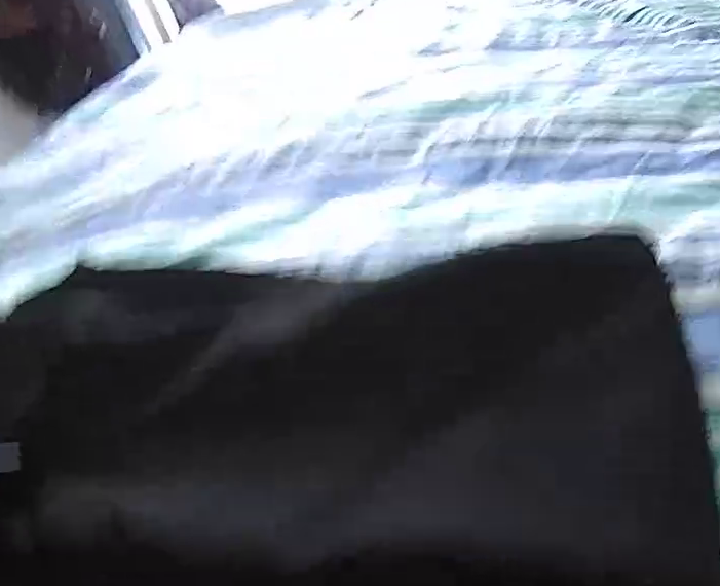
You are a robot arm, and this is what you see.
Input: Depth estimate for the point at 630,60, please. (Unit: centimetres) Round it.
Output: around 59 cm
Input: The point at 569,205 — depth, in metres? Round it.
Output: around 0.34 m
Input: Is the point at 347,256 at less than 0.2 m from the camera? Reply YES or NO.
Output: NO
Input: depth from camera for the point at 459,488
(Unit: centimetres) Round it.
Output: around 17 cm
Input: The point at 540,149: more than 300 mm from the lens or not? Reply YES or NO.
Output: YES
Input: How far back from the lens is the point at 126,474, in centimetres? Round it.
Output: around 22 cm
